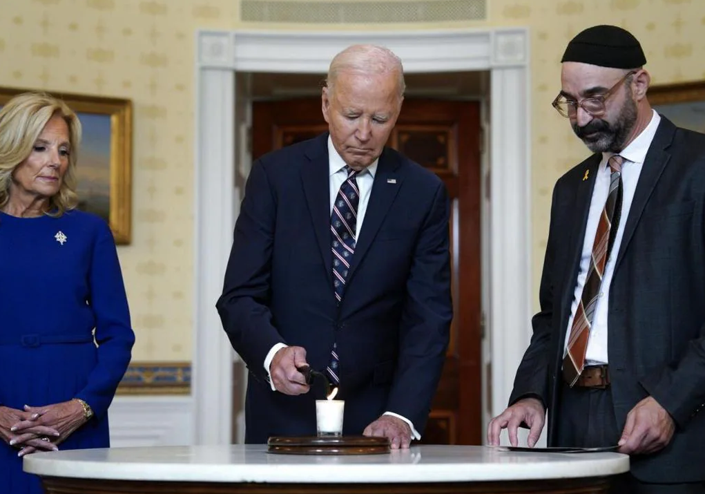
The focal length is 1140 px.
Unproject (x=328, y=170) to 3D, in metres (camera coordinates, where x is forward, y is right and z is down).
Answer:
(3.55, -0.08, -0.24)

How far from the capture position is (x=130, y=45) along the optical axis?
21.6 ft

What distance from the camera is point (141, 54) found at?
6.61 m

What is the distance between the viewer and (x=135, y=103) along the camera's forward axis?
659 centimetres

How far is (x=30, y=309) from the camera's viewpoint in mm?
3539

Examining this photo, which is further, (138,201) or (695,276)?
(138,201)

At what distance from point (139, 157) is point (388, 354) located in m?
3.50

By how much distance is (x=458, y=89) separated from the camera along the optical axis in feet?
24.0

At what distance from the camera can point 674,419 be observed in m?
2.89

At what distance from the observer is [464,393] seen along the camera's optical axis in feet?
24.1

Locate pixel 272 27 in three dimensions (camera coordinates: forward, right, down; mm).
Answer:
(6734, -473, -1292)

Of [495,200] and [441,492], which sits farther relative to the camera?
[495,200]

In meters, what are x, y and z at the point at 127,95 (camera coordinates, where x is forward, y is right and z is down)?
(6.57, -1.30, -0.88)

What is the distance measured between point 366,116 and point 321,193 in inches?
11.7

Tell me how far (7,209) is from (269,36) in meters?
3.24

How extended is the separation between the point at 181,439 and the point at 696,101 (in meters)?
3.43

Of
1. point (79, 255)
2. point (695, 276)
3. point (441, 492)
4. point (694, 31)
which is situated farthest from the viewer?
point (694, 31)

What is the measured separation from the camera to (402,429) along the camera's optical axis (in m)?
3.12

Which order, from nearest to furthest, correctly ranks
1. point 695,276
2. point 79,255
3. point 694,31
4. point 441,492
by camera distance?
point 441,492 → point 695,276 → point 79,255 → point 694,31

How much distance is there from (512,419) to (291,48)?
391 centimetres

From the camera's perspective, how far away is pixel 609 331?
120 inches

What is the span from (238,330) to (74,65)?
3621mm
